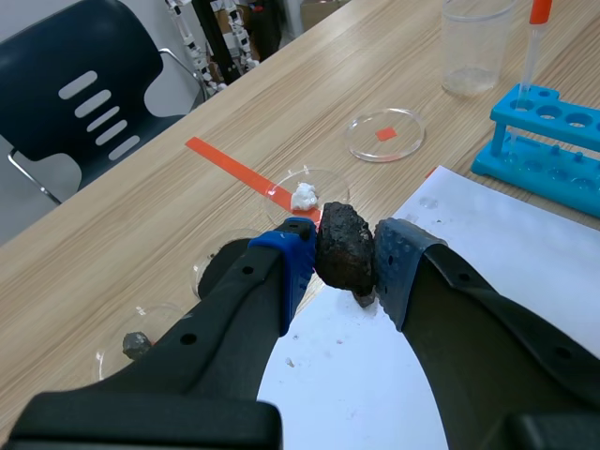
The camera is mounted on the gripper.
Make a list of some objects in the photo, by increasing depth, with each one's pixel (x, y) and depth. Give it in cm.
plastic tube with orange cap: [536, 17], 26.2 cm
white paper sheet: [342, 376], 27.8 cm
blue test tube rack: [570, 179], 32.4 cm
clear petri dish: [153, 322], 35.0 cm
white chunk: [305, 198], 38.7 cm
clear petri dish: [216, 244], 39.3 cm
clear plastic cup: [475, 33], 39.6 cm
clear petri dish: [329, 186], 40.8 cm
clear petri dish: [391, 134], 43.6 cm
orange tape strip: [388, 133], 43.9 cm
orange tape strip: [258, 183], 43.9 cm
black chair: [74, 82], 93.5 cm

